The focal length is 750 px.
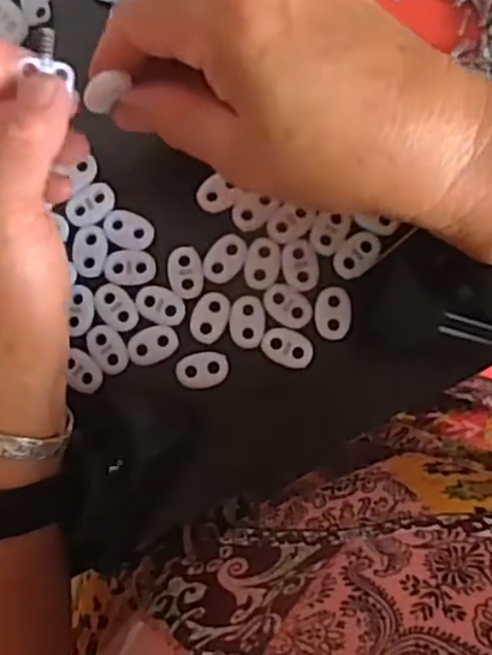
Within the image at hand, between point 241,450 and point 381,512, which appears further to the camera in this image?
point 241,450

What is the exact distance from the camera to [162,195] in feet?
1.100

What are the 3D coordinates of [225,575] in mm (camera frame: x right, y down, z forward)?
(-9, 105, 312)

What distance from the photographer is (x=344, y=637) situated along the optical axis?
0.783ft

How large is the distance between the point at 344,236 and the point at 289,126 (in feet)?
0.346

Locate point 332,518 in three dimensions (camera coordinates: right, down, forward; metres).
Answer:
(0.036, 0.080, 0.313)

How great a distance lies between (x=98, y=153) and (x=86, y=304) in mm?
68

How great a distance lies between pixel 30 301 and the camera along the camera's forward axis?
9.05 inches

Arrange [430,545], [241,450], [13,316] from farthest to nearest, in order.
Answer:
1. [241,450]
2. [430,545]
3. [13,316]

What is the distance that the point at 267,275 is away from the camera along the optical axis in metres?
0.333

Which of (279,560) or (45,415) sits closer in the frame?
(45,415)

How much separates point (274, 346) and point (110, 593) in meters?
0.169

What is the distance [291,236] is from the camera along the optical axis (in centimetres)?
33.4

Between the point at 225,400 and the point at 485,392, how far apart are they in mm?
142

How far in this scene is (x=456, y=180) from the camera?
24.7 cm

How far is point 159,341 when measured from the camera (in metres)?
0.331

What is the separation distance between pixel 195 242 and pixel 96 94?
0.262ft

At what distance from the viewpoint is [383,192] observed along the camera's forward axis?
246mm

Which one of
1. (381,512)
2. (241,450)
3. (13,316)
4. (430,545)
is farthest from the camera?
(241,450)

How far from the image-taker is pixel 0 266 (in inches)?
8.66

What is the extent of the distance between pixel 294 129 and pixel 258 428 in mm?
199

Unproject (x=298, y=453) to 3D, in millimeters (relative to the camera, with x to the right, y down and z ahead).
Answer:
(27, 67, 398)

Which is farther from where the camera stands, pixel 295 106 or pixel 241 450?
pixel 241 450
